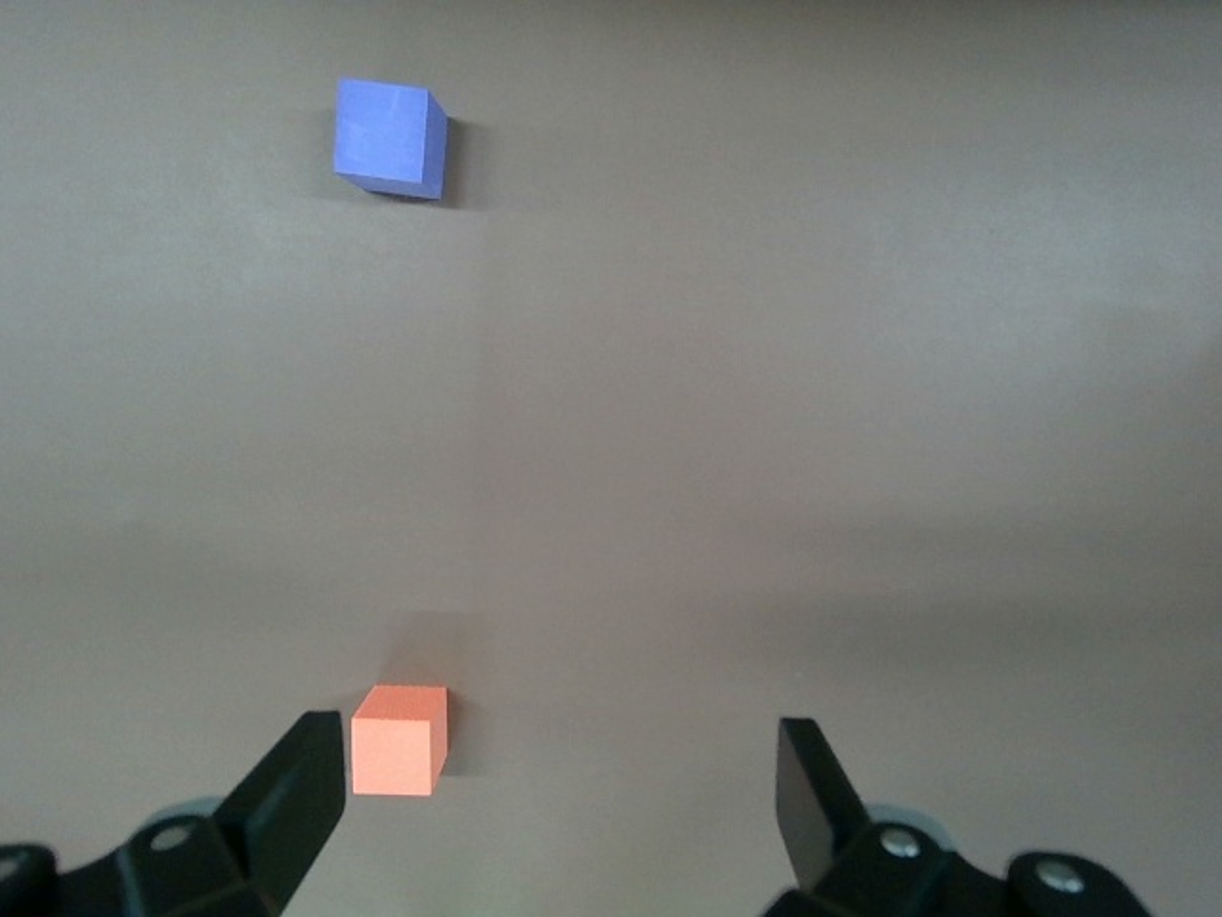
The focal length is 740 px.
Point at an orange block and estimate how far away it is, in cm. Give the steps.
Location: (401, 734)
Endpoints: (397, 793), (401, 686)
Apparent size = √((401 - 397)² + (793 - 686)²) = 107 px
Real size ≈ 8.1 cm
Distance from the camera = focal length × real size / apparent size = 740 × 8.1 / 107 = 56.0 cm
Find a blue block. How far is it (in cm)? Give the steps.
Location: (388, 125)
Endpoints: (336, 132), (444, 145)
Apparent size = √((444 - 336)² + (145 - 132)²) = 109 px
Real size ≈ 7.2 cm
Distance from the camera = focal length × real size / apparent size = 740 × 7.2 / 109 = 48.9 cm
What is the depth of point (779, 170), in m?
0.549
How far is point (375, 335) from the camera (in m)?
0.565
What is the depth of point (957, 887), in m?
0.100
